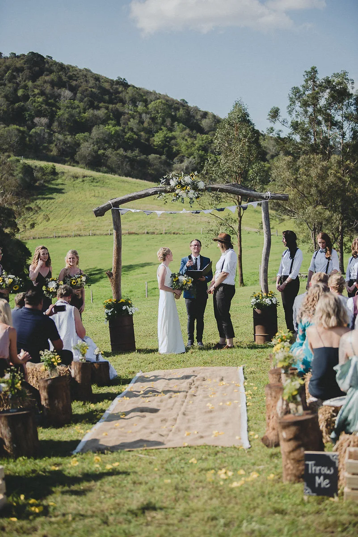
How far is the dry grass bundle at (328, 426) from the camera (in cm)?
509.0
